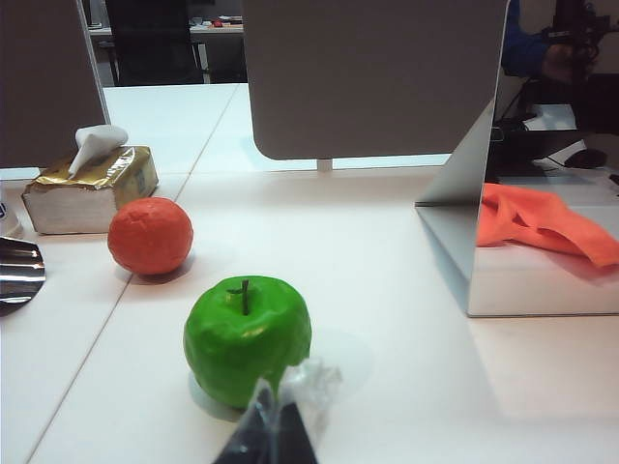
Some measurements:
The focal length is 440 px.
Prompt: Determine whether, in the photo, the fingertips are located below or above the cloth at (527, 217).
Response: below

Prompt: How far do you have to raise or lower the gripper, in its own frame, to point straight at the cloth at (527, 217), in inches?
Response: 2.6 down

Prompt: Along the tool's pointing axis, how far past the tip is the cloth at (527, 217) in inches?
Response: 8.8

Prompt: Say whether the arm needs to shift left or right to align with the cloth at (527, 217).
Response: right

